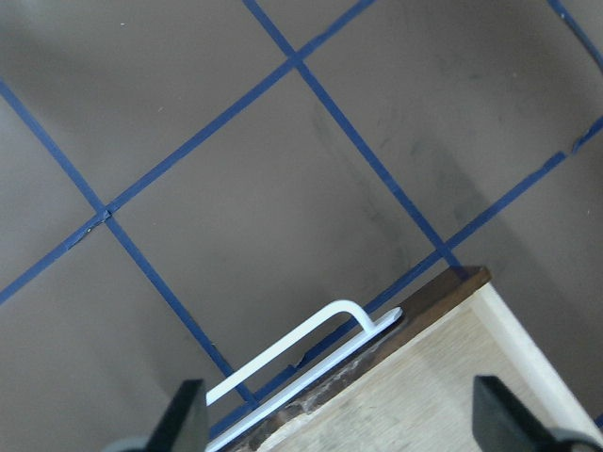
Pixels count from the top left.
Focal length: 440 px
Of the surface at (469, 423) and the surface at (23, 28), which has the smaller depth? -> The surface at (469, 423)
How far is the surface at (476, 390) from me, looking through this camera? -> 142mm
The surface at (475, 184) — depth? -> 437mm
